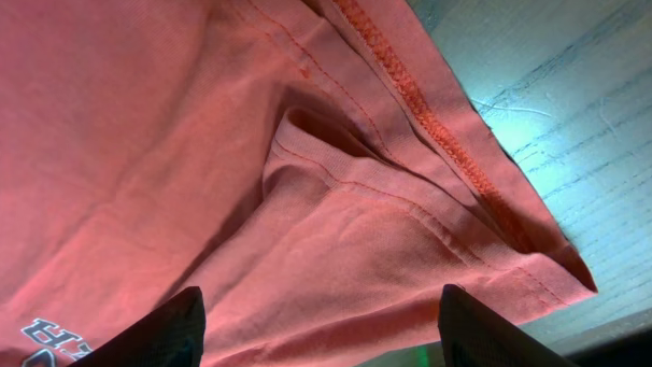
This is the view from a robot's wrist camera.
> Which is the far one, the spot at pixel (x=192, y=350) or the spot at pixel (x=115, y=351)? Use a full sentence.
From the camera's viewpoint, the farther of the spot at pixel (x=192, y=350) and the spot at pixel (x=115, y=351) is the spot at pixel (x=192, y=350).
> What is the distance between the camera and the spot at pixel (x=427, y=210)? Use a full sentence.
The estimated depth of the spot at pixel (x=427, y=210) from the camera is 14.8 cm.
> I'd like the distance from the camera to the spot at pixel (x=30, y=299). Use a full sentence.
The camera's distance to the spot at pixel (x=30, y=299) comes out to 25.5 cm.
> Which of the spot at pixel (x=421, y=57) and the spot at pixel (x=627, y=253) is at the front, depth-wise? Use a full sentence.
For the spot at pixel (x=421, y=57) versus the spot at pixel (x=627, y=253), closer to the camera is the spot at pixel (x=421, y=57).
